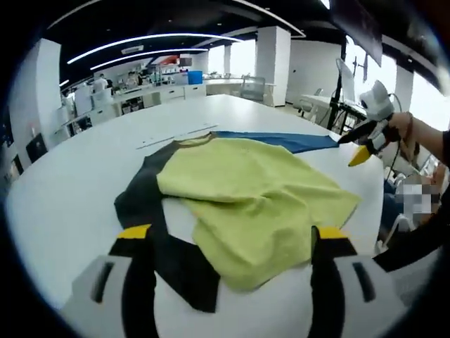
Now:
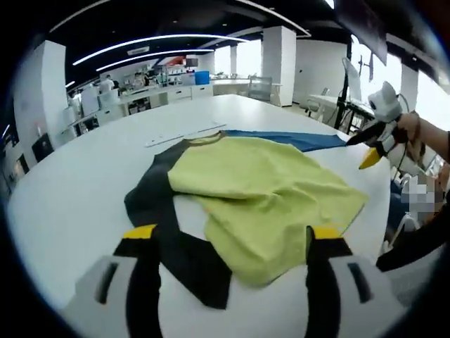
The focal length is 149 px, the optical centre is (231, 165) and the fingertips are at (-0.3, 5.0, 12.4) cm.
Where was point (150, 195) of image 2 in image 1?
[139, 199]
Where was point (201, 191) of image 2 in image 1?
[190, 194]
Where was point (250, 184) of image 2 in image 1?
[239, 188]
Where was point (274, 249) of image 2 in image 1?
[262, 254]
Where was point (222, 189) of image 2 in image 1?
[211, 192]
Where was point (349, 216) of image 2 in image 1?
[341, 219]
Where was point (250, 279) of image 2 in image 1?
[238, 284]
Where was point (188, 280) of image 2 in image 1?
[178, 284]
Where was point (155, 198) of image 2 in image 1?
[143, 203]
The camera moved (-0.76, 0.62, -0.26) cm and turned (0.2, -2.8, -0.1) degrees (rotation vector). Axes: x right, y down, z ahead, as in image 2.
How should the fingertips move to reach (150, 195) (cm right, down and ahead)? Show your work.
Same point in image 1: (139, 199)
Lens distortion: too large to triangulate
Depth ≈ 22.0 cm
Right of the camera ≈ -13.5 cm
Down from the camera ≈ 5.0 cm
Offset = (right, down, depth) − fingertips = (-13.5, 5.0, 22.0) − (-0.3, 5.0, 12.4) = (-13.2, 0.0, 9.6) cm
Between the fingers? no
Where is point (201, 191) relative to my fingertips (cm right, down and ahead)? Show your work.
Same point in image 1: (190, 194)
Lens distortion: small
Without the rotation = (190, 194) rotated by (-0.2, 2.8, 0.1) degrees = (198, 194)
Parallax in x = 198 − 201 = -3 px, too small to triangulate
Depth ≈ 23.8 cm
Right of the camera = (x − centre x) × depth ÷ focal length = (201 − 231) × 23.8 ÷ 149 = -4.8 cm
Down from the camera = (y − centre y) × depth ÷ focal length = (191 − 165) × 23.8 ÷ 149 = 4.2 cm
Offset = (right, down, depth) − fingertips = (-4.8, 4.2, 23.8) − (-0.3, 5.0, 12.4) = (-4.5, -0.8, 11.4) cm
Between the fingers? no
